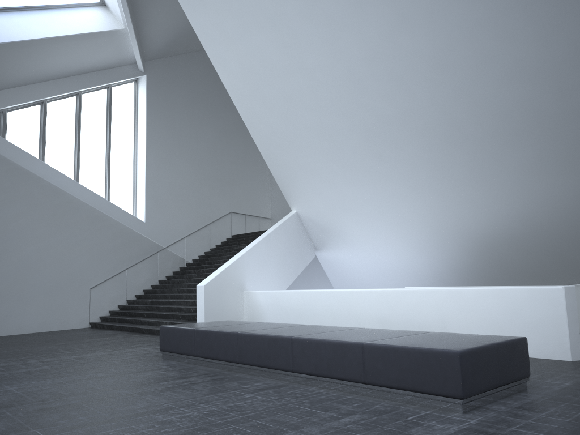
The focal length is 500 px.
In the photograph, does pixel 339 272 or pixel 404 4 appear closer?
pixel 404 4

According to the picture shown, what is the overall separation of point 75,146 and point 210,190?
649 cm

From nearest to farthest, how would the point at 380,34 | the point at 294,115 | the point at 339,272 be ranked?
the point at 380,34
the point at 294,115
the point at 339,272

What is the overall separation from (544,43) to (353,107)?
443cm

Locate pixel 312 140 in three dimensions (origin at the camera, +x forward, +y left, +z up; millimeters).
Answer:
(13176, -587, 2028)

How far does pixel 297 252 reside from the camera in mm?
17019

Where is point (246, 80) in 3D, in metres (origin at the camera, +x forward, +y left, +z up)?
(12.89, 1.13, 3.53)

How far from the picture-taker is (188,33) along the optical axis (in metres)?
20.3

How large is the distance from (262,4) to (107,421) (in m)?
8.56

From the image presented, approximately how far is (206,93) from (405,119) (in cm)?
1429

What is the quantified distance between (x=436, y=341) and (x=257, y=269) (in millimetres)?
9200

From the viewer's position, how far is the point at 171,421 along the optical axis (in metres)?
4.63

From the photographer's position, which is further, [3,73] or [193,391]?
[3,73]

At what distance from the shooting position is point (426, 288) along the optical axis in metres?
9.27

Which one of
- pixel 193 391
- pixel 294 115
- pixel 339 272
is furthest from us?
pixel 339 272

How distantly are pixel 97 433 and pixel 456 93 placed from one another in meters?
7.85

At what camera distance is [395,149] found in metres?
11.4

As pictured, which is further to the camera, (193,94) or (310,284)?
(310,284)

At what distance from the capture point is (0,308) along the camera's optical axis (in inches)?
560

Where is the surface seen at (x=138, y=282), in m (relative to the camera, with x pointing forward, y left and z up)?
(18.50, 5.58, -2.39)

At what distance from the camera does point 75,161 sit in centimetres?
1737

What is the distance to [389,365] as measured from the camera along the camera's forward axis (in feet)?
17.1

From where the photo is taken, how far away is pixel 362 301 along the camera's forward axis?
10.3 m
